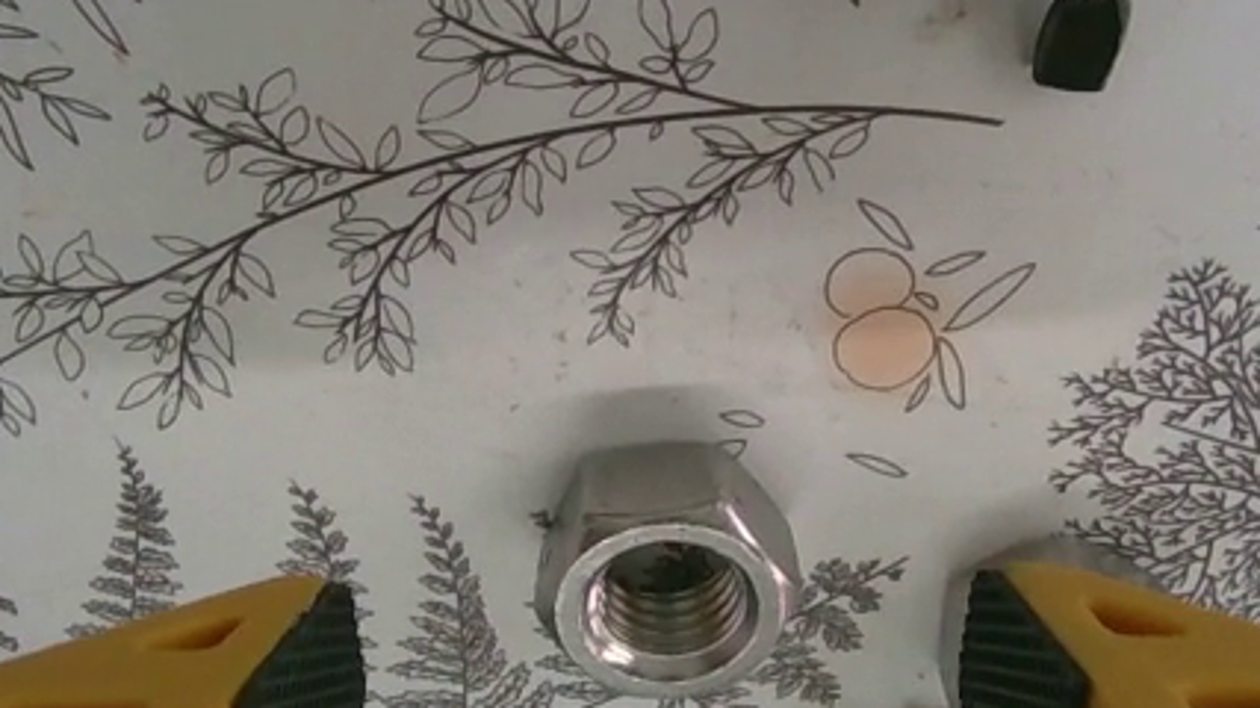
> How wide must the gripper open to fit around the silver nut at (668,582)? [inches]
1.0 in
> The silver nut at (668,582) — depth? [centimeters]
12.8 cm
